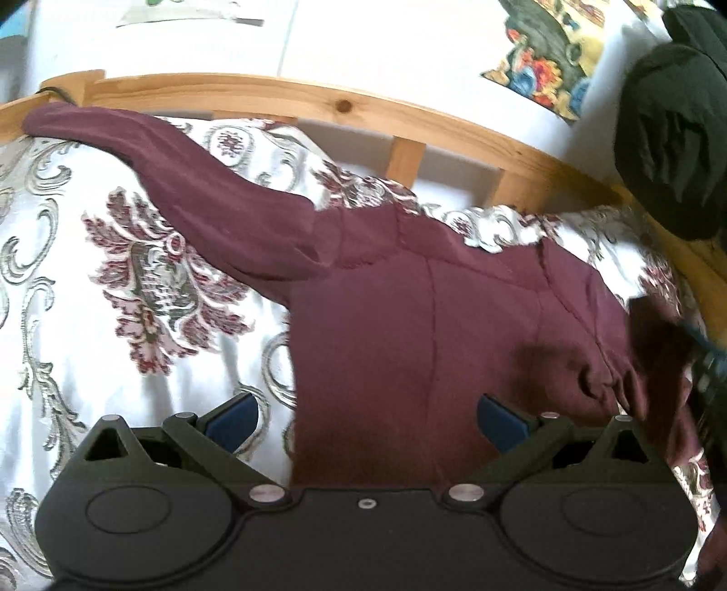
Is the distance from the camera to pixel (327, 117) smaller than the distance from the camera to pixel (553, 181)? Yes
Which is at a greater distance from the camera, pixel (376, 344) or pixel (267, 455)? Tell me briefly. Pixel (376, 344) lies farther out.
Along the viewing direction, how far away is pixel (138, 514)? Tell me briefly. Around 4.4 cm.
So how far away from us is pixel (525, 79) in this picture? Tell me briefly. Its depth is about 44.4 cm.
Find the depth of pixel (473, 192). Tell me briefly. About 52.5 cm.
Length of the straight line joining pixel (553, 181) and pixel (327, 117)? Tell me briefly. I'd say 39.7 cm.
